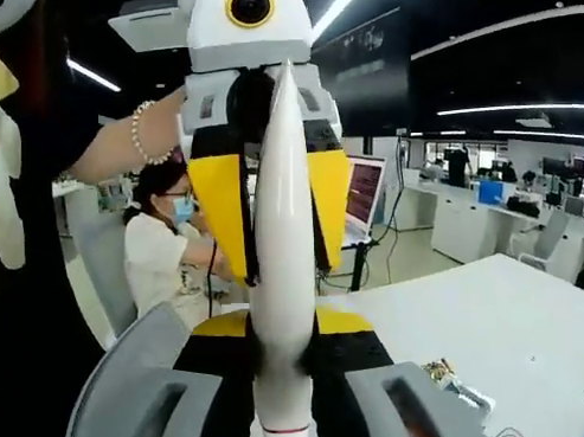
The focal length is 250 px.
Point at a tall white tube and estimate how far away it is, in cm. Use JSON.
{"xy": [283, 294], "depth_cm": 7.6}
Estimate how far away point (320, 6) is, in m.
2.08
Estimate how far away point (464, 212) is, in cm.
222.9
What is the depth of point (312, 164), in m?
0.10
